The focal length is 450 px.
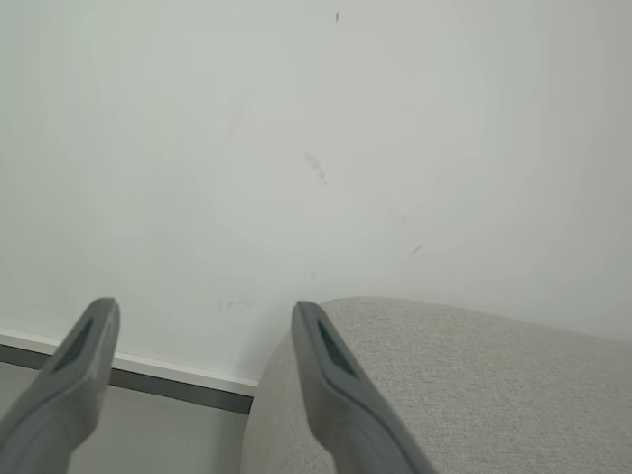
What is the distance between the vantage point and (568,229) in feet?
2.110

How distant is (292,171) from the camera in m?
0.579

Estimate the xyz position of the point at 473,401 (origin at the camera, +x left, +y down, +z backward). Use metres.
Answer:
(-0.116, 0.123, -0.350)

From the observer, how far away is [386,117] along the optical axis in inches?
22.27

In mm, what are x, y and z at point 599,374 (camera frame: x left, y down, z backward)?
(-237, 118, -417)

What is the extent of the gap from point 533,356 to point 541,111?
0.980ft

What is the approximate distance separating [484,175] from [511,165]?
0.031m

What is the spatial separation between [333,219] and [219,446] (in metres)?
0.389

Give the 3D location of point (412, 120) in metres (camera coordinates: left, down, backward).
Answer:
(-0.107, -0.135, -0.569)

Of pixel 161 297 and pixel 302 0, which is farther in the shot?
pixel 161 297

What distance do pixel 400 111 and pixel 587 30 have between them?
0.664 ft

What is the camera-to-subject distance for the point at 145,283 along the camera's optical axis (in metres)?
0.618

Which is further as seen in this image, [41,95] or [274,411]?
[41,95]

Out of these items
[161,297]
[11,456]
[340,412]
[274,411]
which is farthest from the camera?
[161,297]

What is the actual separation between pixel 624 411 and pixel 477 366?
0.345 ft

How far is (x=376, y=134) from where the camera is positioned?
57.2cm

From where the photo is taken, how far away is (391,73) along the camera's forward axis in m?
0.547

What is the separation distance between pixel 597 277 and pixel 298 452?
0.522 m

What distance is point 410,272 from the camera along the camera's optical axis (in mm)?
649

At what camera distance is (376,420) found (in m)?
0.075

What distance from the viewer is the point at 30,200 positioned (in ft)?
1.812

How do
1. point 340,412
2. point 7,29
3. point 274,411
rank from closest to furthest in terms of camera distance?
point 340,412
point 274,411
point 7,29

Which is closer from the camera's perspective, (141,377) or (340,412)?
(340,412)
